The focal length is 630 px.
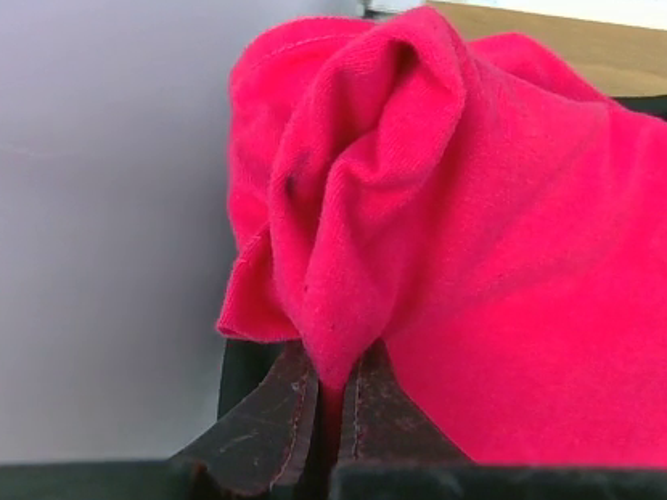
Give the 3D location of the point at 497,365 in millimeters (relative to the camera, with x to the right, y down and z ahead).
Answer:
(43, 30, 161)

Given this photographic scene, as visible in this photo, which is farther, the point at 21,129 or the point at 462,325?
the point at 21,129

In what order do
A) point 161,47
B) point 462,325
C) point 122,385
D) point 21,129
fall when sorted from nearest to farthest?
point 462,325 < point 21,129 < point 161,47 < point 122,385

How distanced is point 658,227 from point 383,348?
0.107m

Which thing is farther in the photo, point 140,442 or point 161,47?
point 140,442

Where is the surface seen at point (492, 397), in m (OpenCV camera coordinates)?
(0.041, 0.038, 0.159)

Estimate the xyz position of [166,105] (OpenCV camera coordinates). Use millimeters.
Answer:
(-67, -58, 260)

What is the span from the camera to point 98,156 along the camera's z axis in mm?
237

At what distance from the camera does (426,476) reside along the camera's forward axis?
0.106ft

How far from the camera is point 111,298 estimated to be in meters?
0.259

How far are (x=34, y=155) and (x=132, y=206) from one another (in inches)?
1.93

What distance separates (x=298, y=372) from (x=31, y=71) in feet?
0.498

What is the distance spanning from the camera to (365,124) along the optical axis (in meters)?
0.116

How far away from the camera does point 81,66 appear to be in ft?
0.727

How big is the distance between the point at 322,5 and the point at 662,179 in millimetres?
211

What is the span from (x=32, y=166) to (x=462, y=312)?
150 mm

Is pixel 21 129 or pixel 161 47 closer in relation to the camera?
pixel 21 129

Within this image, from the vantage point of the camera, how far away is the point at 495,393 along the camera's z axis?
16.0 cm

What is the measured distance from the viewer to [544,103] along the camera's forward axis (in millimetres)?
166

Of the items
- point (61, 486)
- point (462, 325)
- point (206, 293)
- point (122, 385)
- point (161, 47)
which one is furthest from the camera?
point (206, 293)

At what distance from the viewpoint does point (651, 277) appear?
0.182m

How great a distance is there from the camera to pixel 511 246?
0.523ft

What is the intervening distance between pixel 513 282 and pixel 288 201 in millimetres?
76
